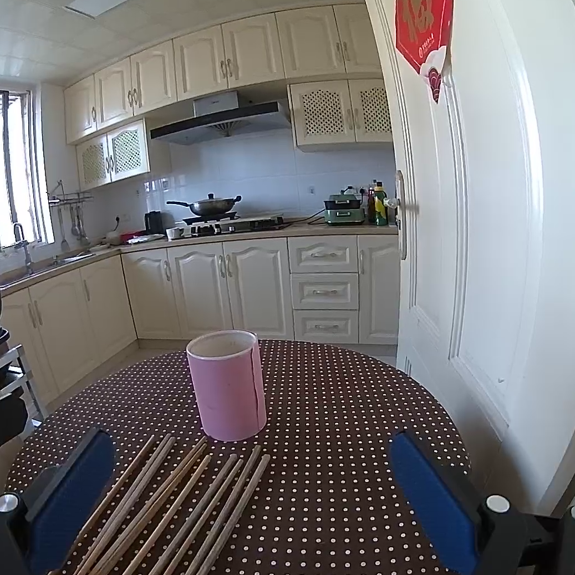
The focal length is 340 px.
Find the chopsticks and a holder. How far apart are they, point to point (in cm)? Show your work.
Chopsticks: at (177, 540), depth ≈ 24.9 cm
Holder: at (228, 384), depth ≈ 34.6 cm
Gap across the image ≈ 13.0 cm
Depth gap = 34.6 - 24.9 = 9.7 cm
Distance = √(gap across the image² + depth gap²) = √(13.0² + 9.7²) = 16.2 cm
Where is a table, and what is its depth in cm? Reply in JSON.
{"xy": [335, 474], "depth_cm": 31.0}
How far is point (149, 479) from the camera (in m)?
0.327
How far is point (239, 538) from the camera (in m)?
0.253
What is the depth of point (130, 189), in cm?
253.3
